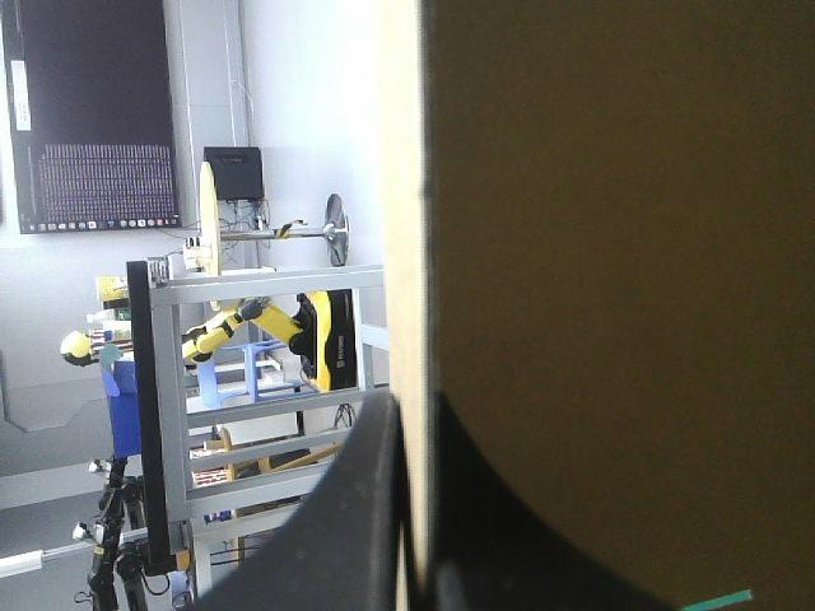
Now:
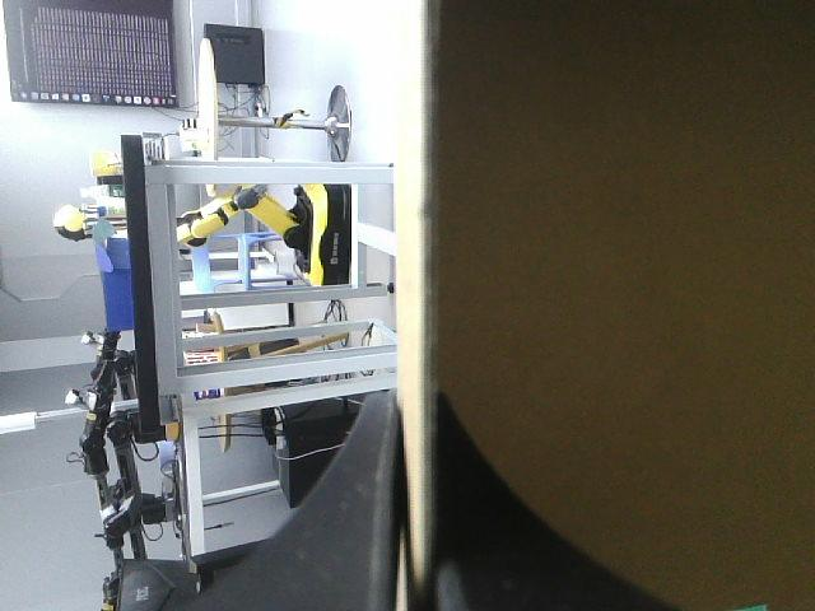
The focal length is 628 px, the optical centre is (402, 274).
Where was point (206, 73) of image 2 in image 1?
[207, 192]
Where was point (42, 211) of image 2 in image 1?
[49, 340]
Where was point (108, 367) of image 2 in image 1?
[116, 495]
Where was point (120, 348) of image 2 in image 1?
[127, 474]
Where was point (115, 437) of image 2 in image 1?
[124, 571]
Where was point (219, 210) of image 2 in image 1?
[224, 323]
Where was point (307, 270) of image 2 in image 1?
[314, 376]
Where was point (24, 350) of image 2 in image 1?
[30, 483]
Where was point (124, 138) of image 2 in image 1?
[129, 264]
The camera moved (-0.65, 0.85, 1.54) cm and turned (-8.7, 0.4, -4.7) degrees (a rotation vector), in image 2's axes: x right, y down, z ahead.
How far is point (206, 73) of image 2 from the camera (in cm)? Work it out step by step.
Same point in image 1: (207, 192)
Lens distortion: small
Without the rotation = (207, 192) rotated by (8.7, -0.4, 4.7) degrees = (207, 75)
Parallax in y = 75 - 73 = 2 px, too small to triangulate
Depth ≈ 304.8 cm
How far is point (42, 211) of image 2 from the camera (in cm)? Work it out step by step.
Same point in image 1: (49, 340)
Lens distortion: small
Without the rotation = (49, 340) rotated by (8.7, -0.4, 4.7) degrees = (43, 215)
Parallax in y = 215 - 211 = 4 px, too small to triangulate
Depth ≈ 486.3 cm
